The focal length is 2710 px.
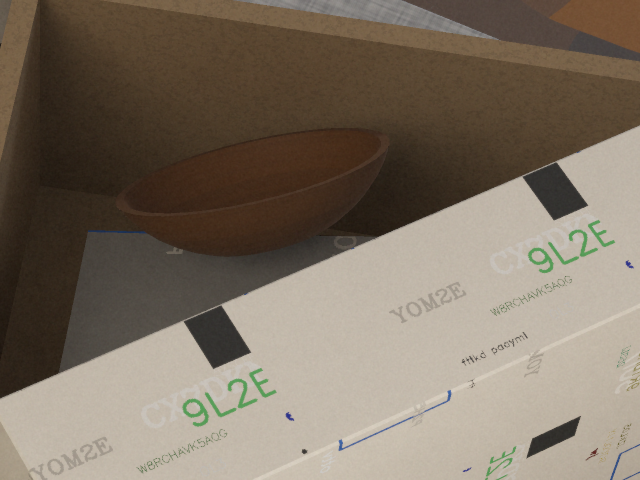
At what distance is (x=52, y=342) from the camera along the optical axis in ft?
3.28

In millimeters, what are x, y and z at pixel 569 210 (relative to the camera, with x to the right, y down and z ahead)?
(73, -9, 796)

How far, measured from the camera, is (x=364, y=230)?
1.04 meters

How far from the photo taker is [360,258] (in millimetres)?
780

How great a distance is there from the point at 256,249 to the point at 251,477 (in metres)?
0.18

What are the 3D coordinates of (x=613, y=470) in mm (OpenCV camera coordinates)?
(94, 74, 871)

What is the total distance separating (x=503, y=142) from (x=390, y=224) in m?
0.07

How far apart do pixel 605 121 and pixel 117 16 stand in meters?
0.18

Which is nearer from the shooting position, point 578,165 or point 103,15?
point 578,165

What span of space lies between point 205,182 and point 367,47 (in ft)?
0.25

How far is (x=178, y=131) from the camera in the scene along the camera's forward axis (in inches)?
39.42

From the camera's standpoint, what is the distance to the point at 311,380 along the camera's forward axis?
0.76 meters

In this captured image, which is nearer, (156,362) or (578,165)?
(156,362)

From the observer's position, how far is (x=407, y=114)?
38.44 inches

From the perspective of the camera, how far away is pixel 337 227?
40.92 inches

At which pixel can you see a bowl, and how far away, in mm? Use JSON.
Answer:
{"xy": [253, 182], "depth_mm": 968}

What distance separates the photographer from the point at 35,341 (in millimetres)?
1001
